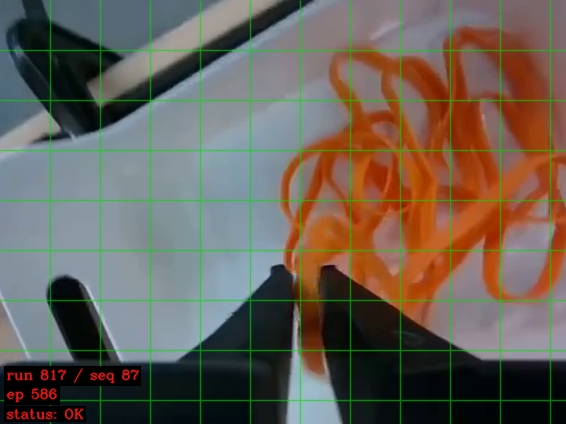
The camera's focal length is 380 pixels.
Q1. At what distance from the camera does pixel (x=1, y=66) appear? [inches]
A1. Approx. 48.3 inches

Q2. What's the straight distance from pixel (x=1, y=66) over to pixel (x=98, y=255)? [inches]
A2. Approx. 57.4 inches

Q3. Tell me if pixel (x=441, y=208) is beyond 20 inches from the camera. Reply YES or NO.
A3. NO

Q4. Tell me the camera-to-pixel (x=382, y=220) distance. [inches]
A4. Approx. 6.3 inches

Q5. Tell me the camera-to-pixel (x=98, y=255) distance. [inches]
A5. Approx. 6.1 inches

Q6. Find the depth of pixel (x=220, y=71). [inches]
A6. Approx. 4.9 inches

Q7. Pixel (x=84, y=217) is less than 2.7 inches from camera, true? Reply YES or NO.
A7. NO

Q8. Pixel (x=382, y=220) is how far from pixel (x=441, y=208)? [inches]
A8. Approx. 0.9 inches

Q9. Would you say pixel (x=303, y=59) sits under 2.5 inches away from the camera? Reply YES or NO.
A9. NO

